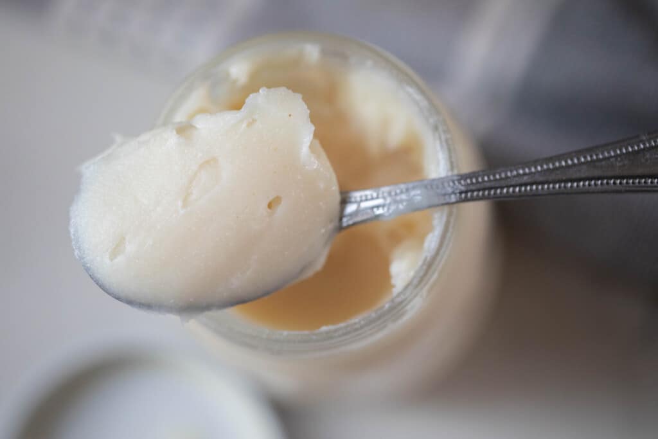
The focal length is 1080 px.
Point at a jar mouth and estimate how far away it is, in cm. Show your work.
Position in the image: (433, 240)
Edges: (338, 348), (346, 36)
Size in the image = √((346 - 338)² + (348 - 36)²) = 312 px
Physical size ≈ 6.7 cm
Depth = focal length × physical size / size in the image = 1080 × 6.7 / 312 = 23.2 cm
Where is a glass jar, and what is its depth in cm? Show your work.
Position in the image: (410, 311)
Edges: (360, 43), (376, 393)
Size in the image = √((376 - 360)² + (393 - 43)²) = 350 px
Physical size ≈ 8.0 cm
Depth = focal length × physical size / size in the image = 1080 × 8.0 / 350 = 24.7 cm
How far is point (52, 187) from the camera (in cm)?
30.4
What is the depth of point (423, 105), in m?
0.242
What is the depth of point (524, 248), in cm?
28.8
